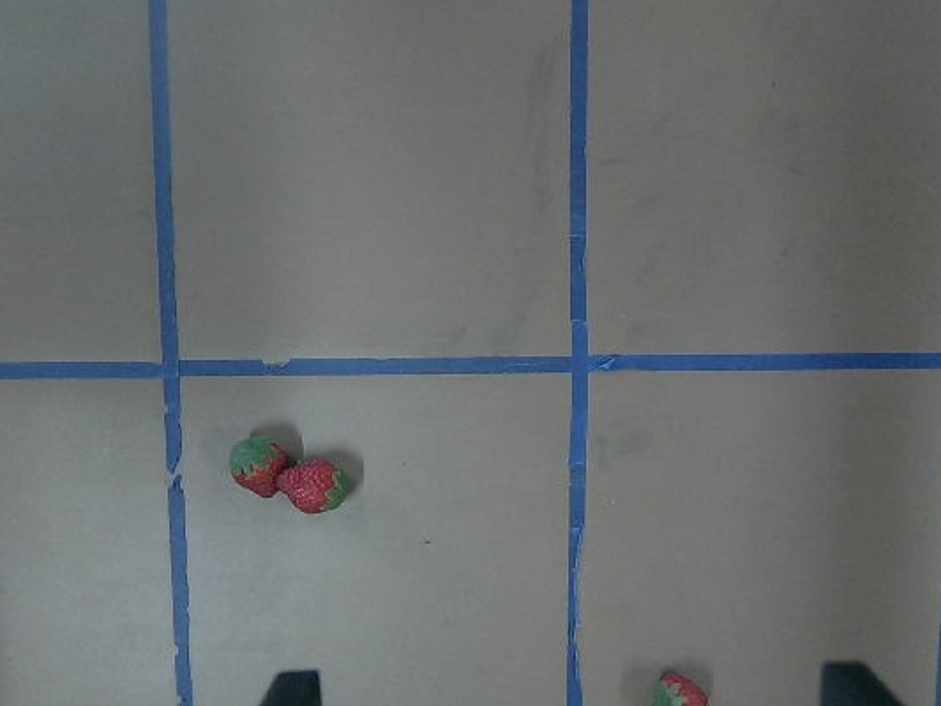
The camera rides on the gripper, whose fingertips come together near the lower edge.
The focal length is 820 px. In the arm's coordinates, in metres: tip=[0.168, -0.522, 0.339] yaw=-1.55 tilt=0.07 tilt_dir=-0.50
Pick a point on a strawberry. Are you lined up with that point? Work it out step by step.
Strawberry: pixel (260, 459)
Going straight down, the gripper lands at: (510, 463)
Error right in the image ≈ -0.143 m
Error up in the image ≈ 0.010 m
Image right, in the arm's axes = (cos(yaw), sin(yaw)) = (cos(-1.55), sin(-1.55)) = (0.021, -1.000)
Image up, in the arm's axes = (-sin(yaw), cos(yaw)) = (1.000, 0.021)
Move = error right × image right + error up × image up = -0.143 × (0.021, -1.000) + 0.010 × (1.000, 0.021) = (0.007, 0.143) m
Target = tip + move = (0.168, -0.522) + (0.007, 0.143) = (0.175, -0.379) m
Length of the move = √(0.007² + 0.143²) = 0.143 m
Lined up (within 0.02 m)? 0.143 ≥ 0.02, so no
